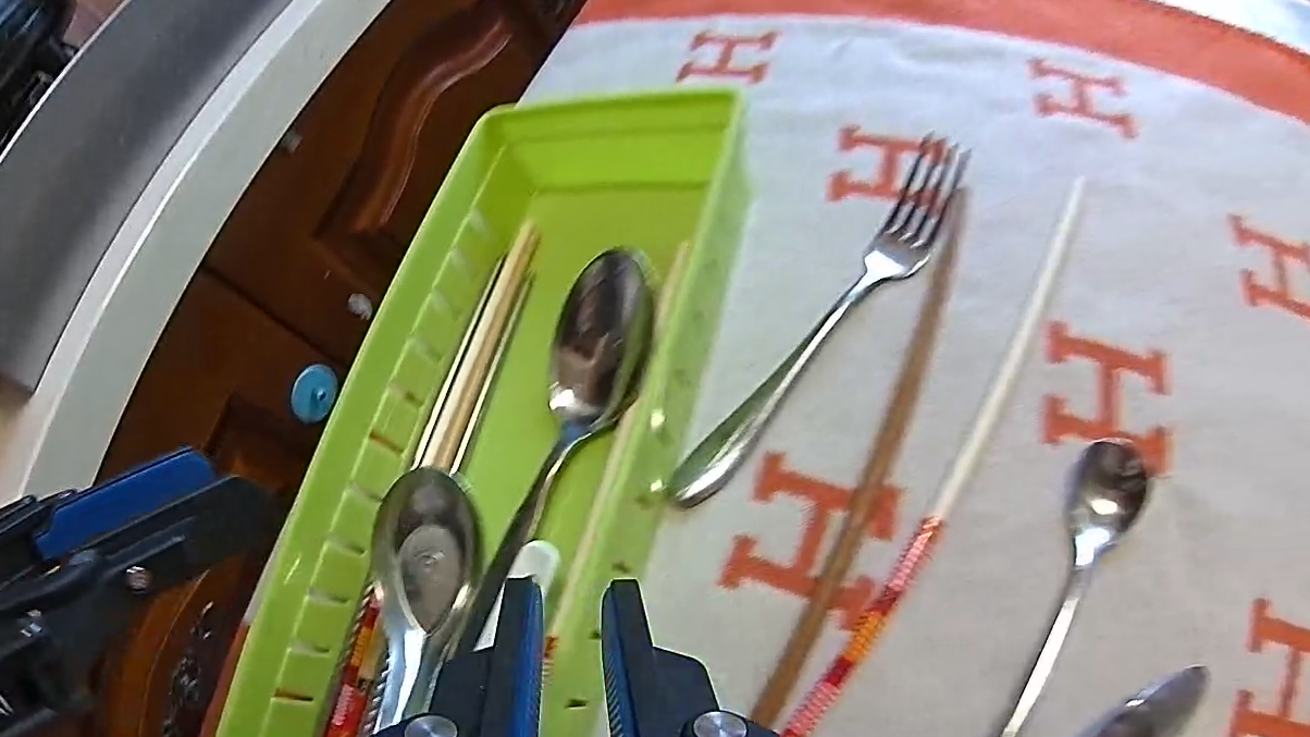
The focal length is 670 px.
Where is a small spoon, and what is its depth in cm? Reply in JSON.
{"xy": [424, 555], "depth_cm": 22.1}
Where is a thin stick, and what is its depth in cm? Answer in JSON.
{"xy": [872, 624], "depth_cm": 17.3}
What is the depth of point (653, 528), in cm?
20.8
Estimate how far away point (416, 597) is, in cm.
21.9
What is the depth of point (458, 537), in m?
0.221
